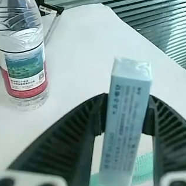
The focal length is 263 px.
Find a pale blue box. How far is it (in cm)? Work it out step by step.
Location: (128, 88)
Endpoints: (106, 121), (142, 127)
Size in the image = sqrt((142 - 106)**2 + (127 - 121)**2) = 36 px
Actual size ~ 1.8 cm
Depth = focal length * actual size / size in the image = 263 * 1.8 / 36 = 13.2 cm
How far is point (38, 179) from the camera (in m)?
0.075
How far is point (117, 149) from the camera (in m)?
0.138
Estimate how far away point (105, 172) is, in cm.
14.5
